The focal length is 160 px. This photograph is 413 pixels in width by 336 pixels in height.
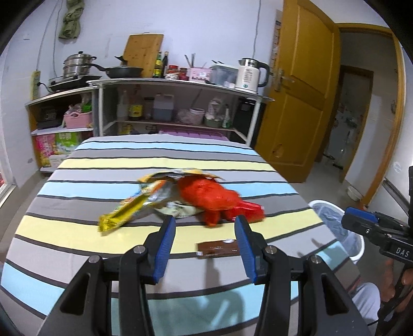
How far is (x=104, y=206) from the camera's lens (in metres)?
0.210

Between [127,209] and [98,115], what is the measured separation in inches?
35.57

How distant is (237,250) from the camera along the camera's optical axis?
18.4 centimetres

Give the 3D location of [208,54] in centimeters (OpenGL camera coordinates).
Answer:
(3.4, 102.4, -103.6)

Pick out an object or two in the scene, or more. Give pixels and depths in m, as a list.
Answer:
- yellow snack wrapper [124, 211]: 0.186 m
- wooden door [299, 103]: 1.018 m
- kettle [248, 75]: 0.797 m
- red plastic bag [213, 199]: 0.192 m
- crumpled silver wrapper [175, 209]: 0.219 m
- striped table [77, 237]: 0.151 m

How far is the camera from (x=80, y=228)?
0.538 ft

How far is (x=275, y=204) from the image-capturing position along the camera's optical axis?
0.290m

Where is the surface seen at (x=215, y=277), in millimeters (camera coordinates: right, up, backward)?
(13, -114, -156)

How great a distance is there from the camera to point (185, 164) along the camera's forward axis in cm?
36.8

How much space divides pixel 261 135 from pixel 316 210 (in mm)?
834

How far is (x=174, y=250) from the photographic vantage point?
0.179 metres

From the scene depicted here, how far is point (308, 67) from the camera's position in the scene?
0.841m

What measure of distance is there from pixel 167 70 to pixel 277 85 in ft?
2.722

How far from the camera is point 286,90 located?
94.1 cm

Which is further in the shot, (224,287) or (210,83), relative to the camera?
(210,83)

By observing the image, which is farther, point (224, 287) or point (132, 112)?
point (132, 112)

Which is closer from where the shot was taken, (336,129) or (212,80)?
(212,80)

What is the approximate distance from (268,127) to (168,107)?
0.768 m
